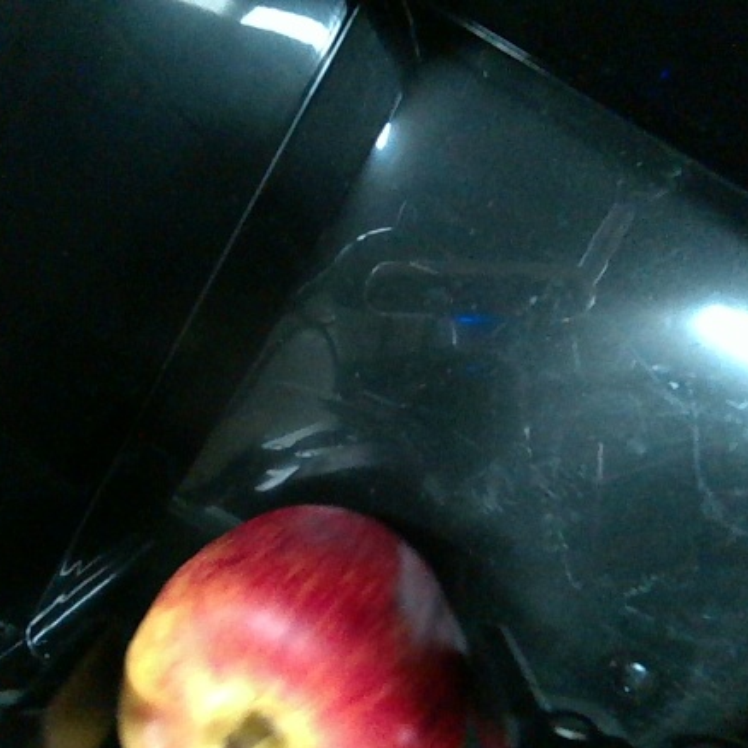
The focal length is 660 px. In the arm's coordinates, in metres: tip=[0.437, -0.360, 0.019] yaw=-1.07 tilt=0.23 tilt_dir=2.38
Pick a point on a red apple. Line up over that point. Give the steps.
Red apple: pixel (296, 666)
Spot straight below the gripper: (293, 667)
Gap right in the picture ≈ 0.012 m
Gap up in the picture ≈ 0.023 m
Picture right, in the arm's axes = (cos(yaw), sin(yaw)) = (cos(-1.07), sin(-1.07)) = (0.480, -0.877)
Picture up, in the arm's axes = (-sin(yaw), cos(yaw)) = (0.877, 0.480)
Move = gap right × picture right + gap up × picture up = 0.012 × (0.480, -0.877) + 0.023 × (0.877, 0.480) = (0.026, 0.001) m
New position = tip + move = (0.437, -0.360) + (0.026, 0.001) = (0.463, -0.359) m
Length of the move = √(0.026² + 0.001²) = 0.026 m
Lined up to begin with (within 0.02 m)? 0.026 ≥ 0.02, so no
